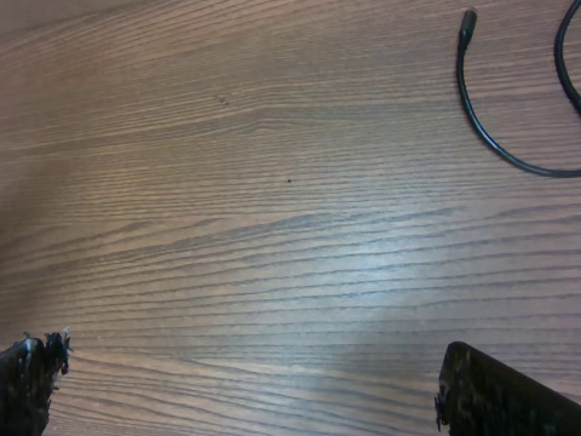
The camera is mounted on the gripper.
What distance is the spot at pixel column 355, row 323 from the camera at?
Close to 0.303 metres.

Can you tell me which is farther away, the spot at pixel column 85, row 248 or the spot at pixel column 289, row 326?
I'd go with the spot at pixel column 85, row 248.

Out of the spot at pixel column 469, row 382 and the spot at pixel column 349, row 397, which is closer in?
The nearer one is the spot at pixel column 469, row 382.

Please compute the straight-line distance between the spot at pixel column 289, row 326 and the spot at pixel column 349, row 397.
I get 0.066 metres.

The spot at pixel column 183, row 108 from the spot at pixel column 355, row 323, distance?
Somewhere around 0.256 metres.

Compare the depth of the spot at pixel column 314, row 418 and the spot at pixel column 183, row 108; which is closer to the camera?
The nearer one is the spot at pixel column 314, row 418.

